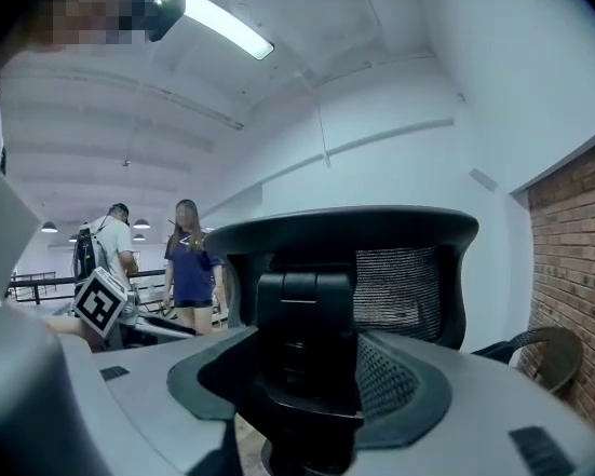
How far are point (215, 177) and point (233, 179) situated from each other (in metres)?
0.80

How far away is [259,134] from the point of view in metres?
2.32

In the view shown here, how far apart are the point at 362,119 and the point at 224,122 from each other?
2.32 meters

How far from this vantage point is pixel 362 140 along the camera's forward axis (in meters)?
1.39

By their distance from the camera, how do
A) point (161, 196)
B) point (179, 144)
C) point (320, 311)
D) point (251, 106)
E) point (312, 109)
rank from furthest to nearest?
point (161, 196)
point (179, 144)
point (251, 106)
point (312, 109)
point (320, 311)

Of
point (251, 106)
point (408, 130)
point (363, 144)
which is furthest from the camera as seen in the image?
point (251, 106)

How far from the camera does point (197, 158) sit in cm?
366.1

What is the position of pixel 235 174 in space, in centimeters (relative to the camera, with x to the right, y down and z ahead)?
(-106.1, -110.4, 265.4)

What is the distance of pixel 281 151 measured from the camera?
2.01 meters

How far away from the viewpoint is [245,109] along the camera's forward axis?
2.29m

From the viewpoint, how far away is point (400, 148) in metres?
1.20

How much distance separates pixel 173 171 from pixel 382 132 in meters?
5.04

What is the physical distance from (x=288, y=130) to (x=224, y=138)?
1.90 metres

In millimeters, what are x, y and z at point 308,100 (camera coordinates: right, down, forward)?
(119, -1776, 1773)

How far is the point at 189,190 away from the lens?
4.23 metres

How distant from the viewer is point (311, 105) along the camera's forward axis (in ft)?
5.71

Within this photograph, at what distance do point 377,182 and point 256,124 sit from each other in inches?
87.38

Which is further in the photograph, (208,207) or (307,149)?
(208,207)

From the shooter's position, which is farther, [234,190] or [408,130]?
[234,190]

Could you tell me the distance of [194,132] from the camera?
9.211ft

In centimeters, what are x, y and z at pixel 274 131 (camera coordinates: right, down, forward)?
(-33.2, -152.7, 211.1)

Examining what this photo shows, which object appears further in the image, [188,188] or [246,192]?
[188,188]

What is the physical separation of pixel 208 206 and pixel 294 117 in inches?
98.13
